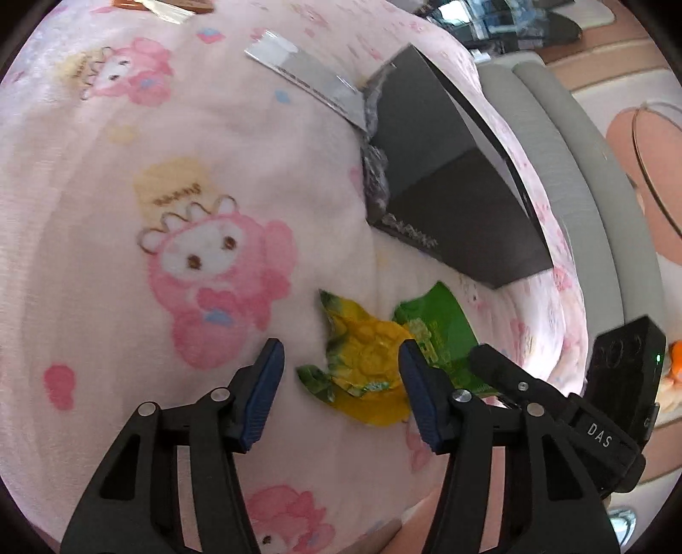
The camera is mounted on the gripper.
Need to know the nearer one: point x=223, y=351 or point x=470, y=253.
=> point x=223, y=351
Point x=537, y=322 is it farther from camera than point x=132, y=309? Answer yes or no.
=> Yes
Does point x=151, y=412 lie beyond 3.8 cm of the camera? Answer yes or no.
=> Yes
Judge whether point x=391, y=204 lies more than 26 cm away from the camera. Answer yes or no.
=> No
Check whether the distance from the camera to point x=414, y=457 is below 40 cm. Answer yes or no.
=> Yes
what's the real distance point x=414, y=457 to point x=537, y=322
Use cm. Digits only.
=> 38.6
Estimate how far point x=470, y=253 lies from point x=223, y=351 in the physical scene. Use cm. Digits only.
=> 26.4
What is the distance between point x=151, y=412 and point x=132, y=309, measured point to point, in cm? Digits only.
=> 4.1
